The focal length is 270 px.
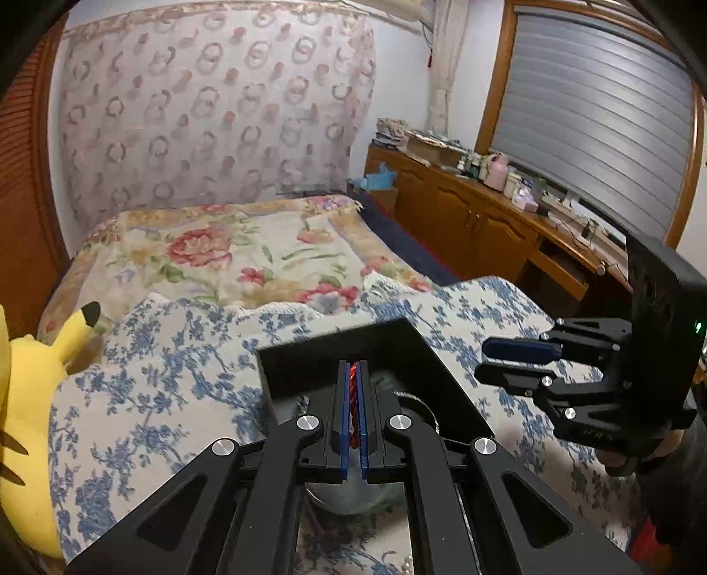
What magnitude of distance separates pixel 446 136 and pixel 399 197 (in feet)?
2.19

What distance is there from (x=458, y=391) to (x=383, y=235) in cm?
101.0

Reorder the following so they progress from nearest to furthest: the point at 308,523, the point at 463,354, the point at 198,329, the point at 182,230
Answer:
the point at 308,523, the point at 463,354, the point at 198,329, the point at 182,230

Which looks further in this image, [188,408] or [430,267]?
[430,267]

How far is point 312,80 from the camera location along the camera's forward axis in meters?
1.41

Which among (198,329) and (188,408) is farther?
(198,329)

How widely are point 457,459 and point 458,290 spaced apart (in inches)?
13.42

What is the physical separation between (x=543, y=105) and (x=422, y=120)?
1.06 m

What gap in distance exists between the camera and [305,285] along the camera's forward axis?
0.77 meters

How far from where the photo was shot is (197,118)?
123.0 cm

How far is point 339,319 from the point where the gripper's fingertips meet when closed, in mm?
165

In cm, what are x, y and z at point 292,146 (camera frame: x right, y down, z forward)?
(-43.6, -110.8, 169.1)

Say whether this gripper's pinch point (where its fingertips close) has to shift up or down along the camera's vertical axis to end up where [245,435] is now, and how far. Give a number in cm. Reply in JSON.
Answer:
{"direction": "down", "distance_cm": 6.9}

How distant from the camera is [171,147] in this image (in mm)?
1251

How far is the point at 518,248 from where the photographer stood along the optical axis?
1166mm

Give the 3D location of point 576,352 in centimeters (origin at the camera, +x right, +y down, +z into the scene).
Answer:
(16.3, 3.8, 14.6)

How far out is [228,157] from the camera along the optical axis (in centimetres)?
152.5

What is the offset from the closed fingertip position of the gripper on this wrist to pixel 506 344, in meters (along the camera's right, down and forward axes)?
(0.107, -0.004, 0.037)

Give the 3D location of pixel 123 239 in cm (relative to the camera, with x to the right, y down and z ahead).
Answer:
(-88.4, -23.8, 74.8)

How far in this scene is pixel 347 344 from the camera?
0.701 feet

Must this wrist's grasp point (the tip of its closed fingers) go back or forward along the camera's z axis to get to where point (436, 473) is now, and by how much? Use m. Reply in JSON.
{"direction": "back", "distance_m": 0.074}

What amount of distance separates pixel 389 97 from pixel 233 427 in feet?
7.79

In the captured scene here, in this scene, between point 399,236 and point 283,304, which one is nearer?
point 283,304

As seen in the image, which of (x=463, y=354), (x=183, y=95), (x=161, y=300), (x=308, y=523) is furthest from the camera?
(x=183, y=95)

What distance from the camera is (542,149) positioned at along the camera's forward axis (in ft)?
4.00

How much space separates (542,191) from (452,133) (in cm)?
86.1

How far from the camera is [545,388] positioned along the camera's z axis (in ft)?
0.40
